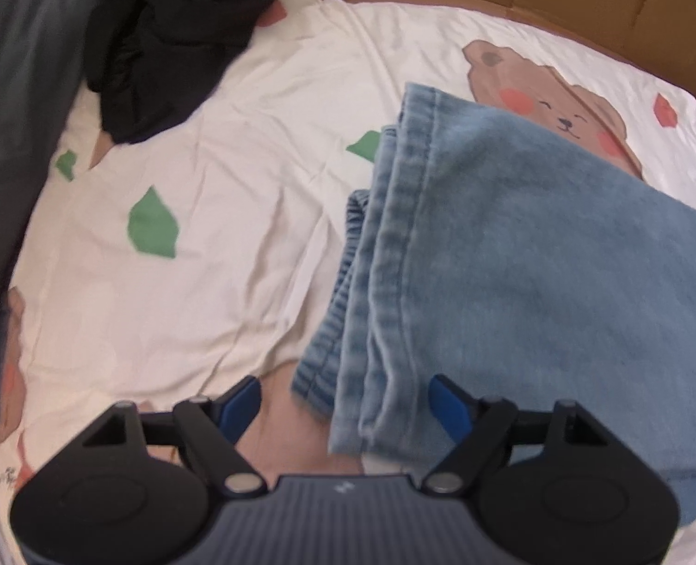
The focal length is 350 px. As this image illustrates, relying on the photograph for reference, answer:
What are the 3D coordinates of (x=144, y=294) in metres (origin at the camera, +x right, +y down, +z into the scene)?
(-0.154, 0.008, 0.234)

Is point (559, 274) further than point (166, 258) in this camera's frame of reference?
No

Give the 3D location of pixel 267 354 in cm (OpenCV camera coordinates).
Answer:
(-5.0, 4.5, 21.1)

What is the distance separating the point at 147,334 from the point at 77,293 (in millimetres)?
102

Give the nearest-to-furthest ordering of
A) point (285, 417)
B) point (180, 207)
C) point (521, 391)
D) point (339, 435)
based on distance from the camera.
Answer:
point (339, 435), point (521, 391), point (285, 417), point (180, 207)

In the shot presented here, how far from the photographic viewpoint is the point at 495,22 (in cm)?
32.3

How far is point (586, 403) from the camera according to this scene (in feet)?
0.566

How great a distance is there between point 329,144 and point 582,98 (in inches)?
11.37

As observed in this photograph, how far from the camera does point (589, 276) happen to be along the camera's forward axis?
0.634 feet

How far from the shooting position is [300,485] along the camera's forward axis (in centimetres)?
5.6

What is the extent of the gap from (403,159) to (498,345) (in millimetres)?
112

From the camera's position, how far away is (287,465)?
195mm

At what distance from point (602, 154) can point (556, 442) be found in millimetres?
321

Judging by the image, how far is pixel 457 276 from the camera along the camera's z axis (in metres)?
0.182

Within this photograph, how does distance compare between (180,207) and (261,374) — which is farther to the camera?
(180,207)

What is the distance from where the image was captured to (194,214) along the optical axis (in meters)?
0.246

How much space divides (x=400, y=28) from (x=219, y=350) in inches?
14.95

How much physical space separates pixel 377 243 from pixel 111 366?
0.221 m

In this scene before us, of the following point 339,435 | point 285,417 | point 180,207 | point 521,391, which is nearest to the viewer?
point 339,435

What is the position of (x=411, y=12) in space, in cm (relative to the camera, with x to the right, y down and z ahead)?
(7.9, -33.6, 32.9)

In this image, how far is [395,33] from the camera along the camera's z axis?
31.3cm

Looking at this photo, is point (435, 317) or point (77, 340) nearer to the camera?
point (435, 317)

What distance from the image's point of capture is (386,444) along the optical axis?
0.465 ft
